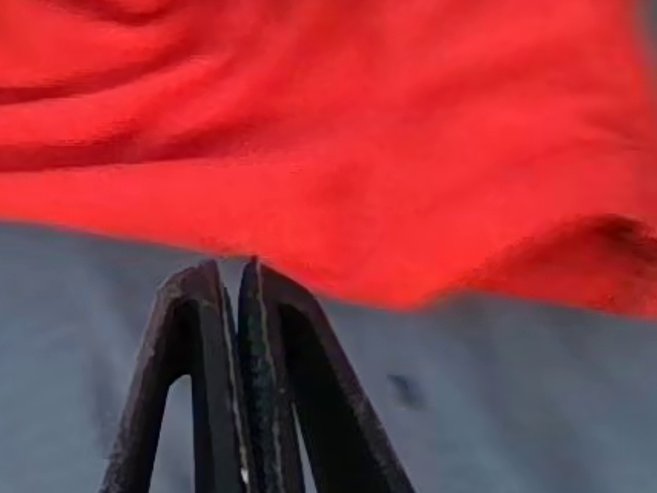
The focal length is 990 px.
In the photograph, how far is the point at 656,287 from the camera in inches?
8.13

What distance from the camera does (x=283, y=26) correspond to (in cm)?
23.2

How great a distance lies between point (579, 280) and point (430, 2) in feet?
0.208

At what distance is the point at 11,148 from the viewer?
0.265 meters

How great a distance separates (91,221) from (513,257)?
0.345 ft

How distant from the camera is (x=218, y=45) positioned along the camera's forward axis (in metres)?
0.240

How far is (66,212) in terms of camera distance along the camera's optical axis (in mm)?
248

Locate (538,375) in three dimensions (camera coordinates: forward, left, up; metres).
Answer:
(0.227, -0.045, -0.029)

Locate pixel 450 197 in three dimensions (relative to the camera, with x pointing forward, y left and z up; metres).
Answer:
(0.204, -0.023, 0.009)

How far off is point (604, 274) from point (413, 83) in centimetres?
5.3

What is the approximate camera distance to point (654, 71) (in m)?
0.205

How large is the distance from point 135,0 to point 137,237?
5.8 cm

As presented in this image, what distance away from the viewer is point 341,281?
0.715ft

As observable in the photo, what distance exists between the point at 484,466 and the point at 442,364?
0.025 m

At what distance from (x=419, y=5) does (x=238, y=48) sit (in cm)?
4.6

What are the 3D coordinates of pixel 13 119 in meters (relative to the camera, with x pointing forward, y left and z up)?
(0.260, 0.086, 0.035)

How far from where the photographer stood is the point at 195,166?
0.233m

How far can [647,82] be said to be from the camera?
20.5 centimetres
